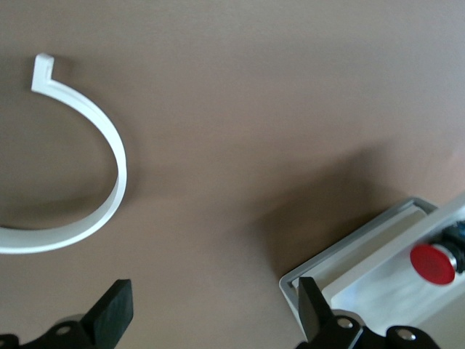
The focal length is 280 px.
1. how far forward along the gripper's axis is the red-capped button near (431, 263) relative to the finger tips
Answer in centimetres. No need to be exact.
12 centimetres.
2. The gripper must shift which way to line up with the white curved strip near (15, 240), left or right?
That's left.
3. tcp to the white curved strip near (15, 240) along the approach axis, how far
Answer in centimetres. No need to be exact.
I'd say 10 centimetres.
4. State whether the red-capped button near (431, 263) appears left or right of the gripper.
Confirmed: right.
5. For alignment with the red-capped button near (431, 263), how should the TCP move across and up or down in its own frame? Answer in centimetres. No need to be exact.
You'd move 21 centimetres to the right and 4 centimetres down.
